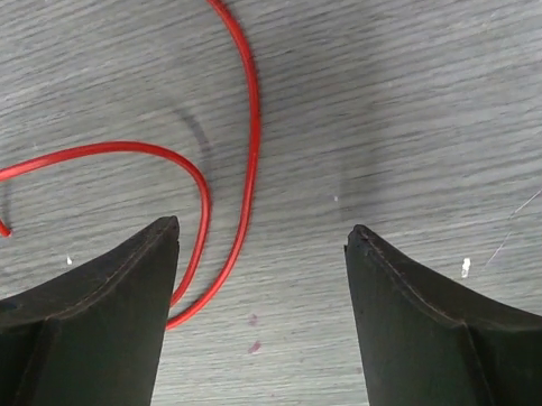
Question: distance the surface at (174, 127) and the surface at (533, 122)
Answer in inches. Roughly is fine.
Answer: 4 in

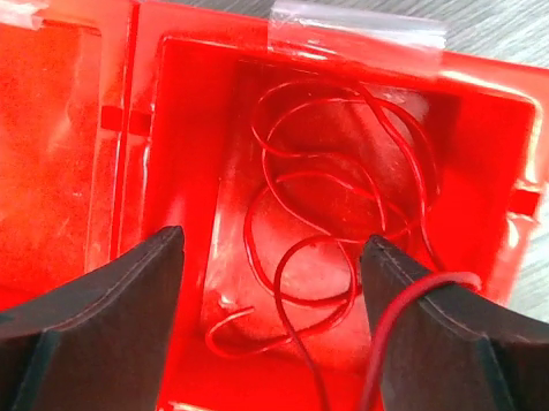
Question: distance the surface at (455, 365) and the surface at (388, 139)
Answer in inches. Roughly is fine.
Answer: 5 in

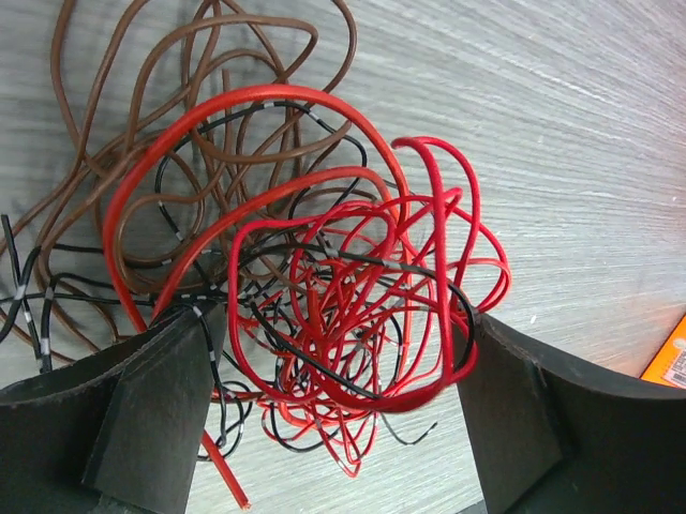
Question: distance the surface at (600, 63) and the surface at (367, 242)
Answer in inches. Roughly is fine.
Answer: 6 in

